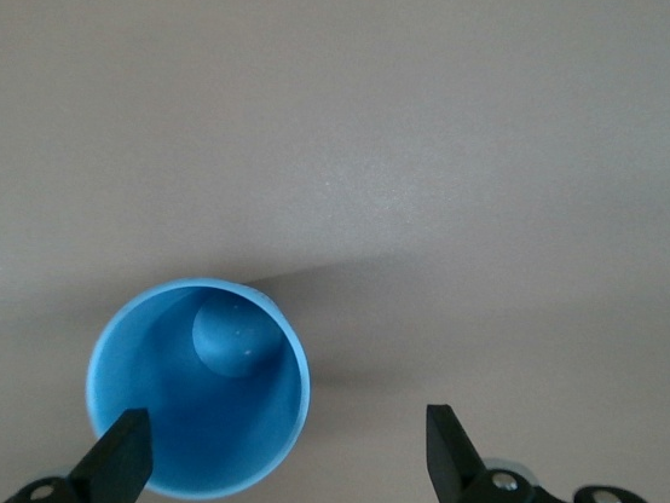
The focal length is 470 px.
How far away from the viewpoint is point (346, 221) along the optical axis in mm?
276

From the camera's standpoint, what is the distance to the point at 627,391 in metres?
0.289

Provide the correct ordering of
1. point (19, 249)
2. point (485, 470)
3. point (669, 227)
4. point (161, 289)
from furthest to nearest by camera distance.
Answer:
point (669, 227) > point (19, 249) > point (161, 289) > point (485, 470)

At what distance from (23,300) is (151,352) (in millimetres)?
106

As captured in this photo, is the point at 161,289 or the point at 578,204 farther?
the point at 578,204

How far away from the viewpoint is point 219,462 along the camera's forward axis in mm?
189

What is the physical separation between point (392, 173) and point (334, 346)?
108mm

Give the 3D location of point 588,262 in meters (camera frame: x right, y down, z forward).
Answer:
(0.152, 0.007, 0.285)

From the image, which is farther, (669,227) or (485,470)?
(669,227)

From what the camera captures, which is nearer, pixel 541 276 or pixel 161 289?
pixel 161 289

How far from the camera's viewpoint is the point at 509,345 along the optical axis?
28.4cm

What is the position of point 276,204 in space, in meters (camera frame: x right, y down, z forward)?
(-0.034, -0.027, 0.273)

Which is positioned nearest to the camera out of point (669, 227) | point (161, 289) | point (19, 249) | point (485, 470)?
point (485, 470)

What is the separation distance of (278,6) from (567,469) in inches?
12.87

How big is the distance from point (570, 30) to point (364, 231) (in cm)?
17.1

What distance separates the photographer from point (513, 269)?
283 mm

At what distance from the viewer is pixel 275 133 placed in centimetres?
27.1

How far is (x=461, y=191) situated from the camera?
279 millimetres

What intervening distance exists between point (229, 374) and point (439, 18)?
9.51 inches

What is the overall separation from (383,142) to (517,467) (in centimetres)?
21.1

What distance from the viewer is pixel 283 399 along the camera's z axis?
0.692 feet

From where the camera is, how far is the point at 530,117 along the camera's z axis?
10.99 inches

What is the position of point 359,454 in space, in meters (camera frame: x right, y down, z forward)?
(0.015, 0.121, 0.281)
